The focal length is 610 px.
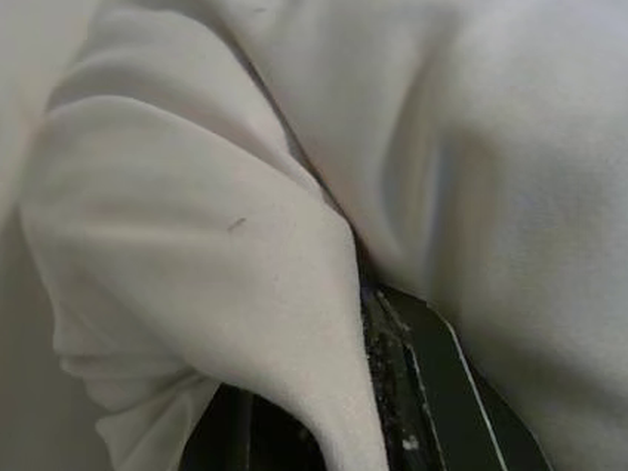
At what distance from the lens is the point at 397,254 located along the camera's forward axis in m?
0.09

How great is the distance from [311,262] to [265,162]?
3.0 centimetres

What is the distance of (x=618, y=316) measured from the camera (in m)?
0.07

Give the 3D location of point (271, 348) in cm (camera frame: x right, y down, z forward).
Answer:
(-0.4, 1.1, 6.1)

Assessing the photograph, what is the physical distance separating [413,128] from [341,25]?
0.03 meters

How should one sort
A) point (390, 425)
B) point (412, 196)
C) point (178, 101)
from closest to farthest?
point (390, 425), point (412, 196), point (178, 101)

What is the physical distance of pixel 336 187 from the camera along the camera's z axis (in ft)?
0.32

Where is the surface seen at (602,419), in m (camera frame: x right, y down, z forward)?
(0.031, 0.020, 0.066)

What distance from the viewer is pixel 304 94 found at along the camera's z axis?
10.5cm

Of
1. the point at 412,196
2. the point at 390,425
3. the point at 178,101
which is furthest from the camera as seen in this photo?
the point at 178,101

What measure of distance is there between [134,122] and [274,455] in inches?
2.58

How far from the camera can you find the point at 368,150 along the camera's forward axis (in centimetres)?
9.5

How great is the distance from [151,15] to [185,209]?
0.253 ft

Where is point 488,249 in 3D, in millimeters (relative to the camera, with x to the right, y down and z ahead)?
(22, 2, 77)

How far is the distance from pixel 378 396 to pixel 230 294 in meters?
0.02

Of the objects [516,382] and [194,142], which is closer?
[516,382]

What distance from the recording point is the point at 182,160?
0.298 ft

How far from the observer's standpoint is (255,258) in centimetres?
6.9

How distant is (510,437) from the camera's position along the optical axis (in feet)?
0.20

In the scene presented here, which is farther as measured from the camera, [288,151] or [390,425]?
[288,151]

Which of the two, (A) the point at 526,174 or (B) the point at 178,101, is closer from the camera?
(A) the point at 526,174

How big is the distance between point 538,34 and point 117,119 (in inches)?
2.75

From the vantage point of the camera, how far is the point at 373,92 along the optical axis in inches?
3.87
